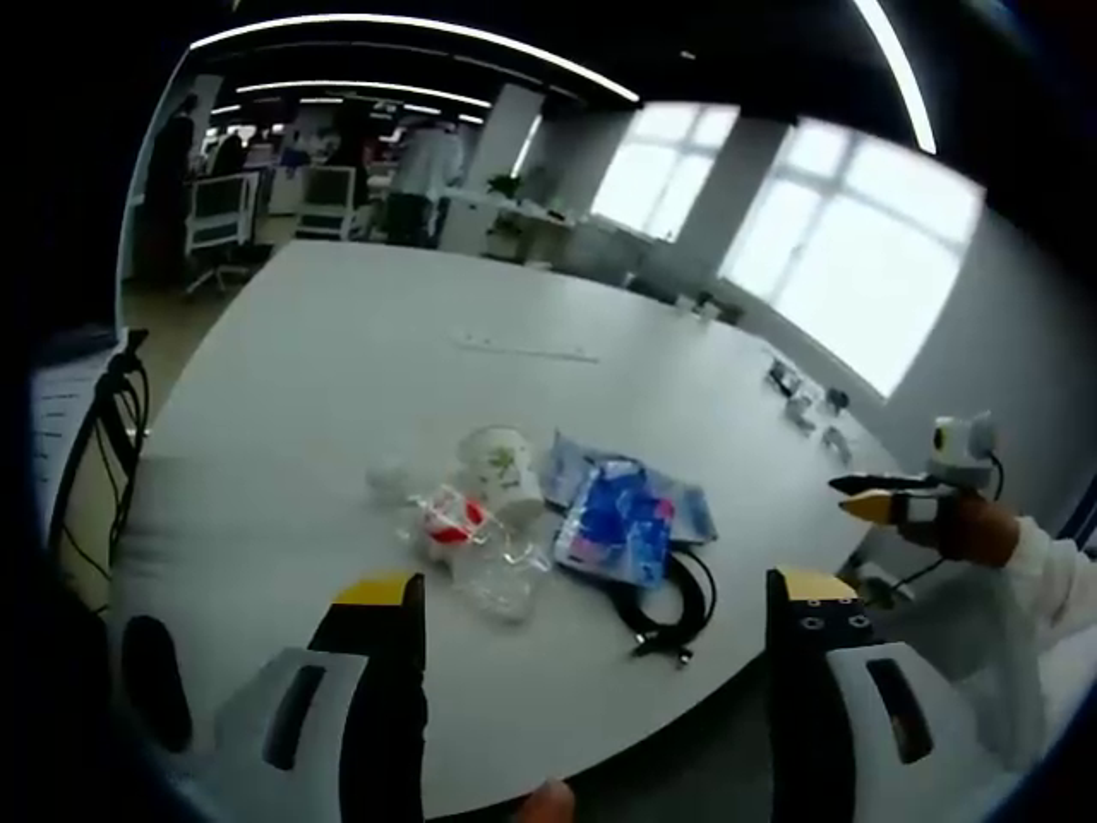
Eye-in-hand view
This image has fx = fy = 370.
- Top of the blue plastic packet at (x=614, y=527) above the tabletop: 4.9 cm
